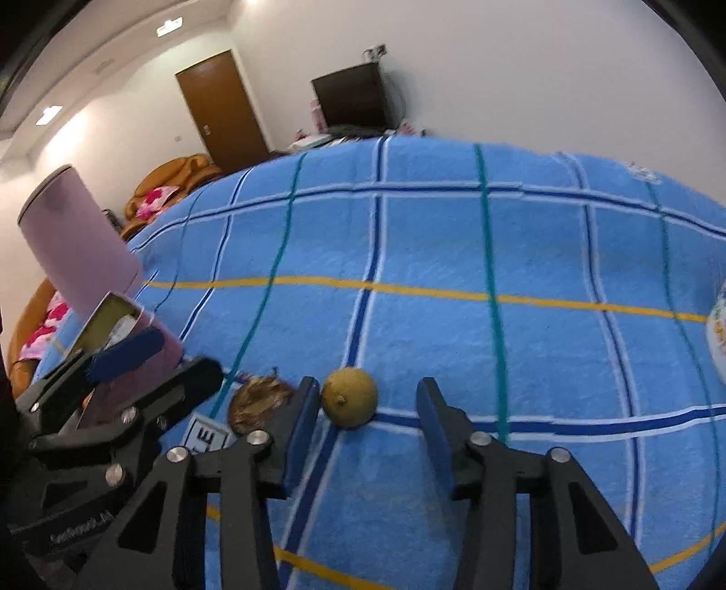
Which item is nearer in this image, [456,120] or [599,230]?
[599,230]

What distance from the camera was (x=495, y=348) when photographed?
12.9 cm

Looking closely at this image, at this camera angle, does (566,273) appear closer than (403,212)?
Yes

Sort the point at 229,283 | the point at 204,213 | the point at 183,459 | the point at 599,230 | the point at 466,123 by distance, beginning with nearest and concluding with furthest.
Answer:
the point at 183,459
the point at 599,230
the point at 229,283
the point at 204,213
the point at 466,123

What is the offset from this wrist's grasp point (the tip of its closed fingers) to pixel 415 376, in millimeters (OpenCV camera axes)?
(22, -6, 1)

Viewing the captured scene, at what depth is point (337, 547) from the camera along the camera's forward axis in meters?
0.085

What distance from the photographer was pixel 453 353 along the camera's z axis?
13.4 cm

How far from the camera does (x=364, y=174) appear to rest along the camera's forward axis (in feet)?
0.647

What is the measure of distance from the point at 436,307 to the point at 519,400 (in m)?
0.071

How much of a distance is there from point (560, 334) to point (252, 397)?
16.2 centimetres

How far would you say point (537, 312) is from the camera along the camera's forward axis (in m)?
0.137

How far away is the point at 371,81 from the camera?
3.746 ft

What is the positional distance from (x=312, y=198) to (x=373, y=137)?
1522 millimetres

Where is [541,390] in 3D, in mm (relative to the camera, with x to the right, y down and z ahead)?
(81, 36, 107)

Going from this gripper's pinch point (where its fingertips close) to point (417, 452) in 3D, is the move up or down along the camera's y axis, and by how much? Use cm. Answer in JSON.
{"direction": "down", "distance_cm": 2.3}

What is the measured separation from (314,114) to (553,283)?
2428mm

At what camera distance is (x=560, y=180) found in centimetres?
14.1

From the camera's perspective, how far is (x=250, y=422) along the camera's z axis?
11.4 cm

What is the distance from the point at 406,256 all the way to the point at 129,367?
19.5cm

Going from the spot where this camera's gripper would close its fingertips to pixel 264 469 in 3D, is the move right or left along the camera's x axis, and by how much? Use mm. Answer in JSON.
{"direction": "left", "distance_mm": 30}

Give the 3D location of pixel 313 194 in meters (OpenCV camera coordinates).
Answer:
(-0.044, -0.096, 0.211)

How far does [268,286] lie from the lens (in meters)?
0.200

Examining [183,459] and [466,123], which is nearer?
[183,459]

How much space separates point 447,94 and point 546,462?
4.808 ft

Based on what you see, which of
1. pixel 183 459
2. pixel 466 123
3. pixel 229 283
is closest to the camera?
pixel 183 459

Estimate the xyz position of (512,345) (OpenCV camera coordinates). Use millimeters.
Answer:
(74, 16, 128)

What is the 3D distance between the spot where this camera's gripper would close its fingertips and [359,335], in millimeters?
35
